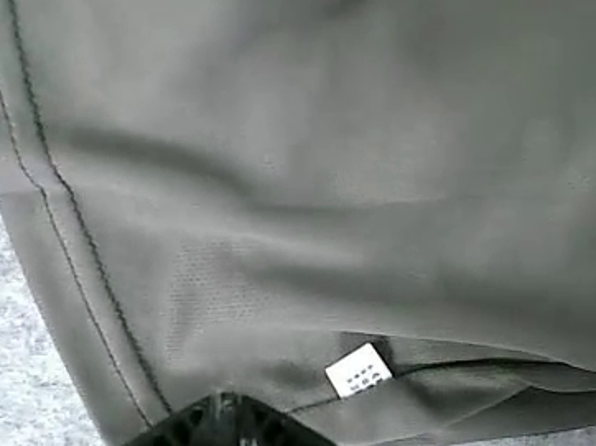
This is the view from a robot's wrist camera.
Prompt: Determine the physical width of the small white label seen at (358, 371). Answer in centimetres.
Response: About 1.5 cm across.

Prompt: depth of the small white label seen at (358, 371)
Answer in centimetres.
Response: Approximately 20.2 cm.

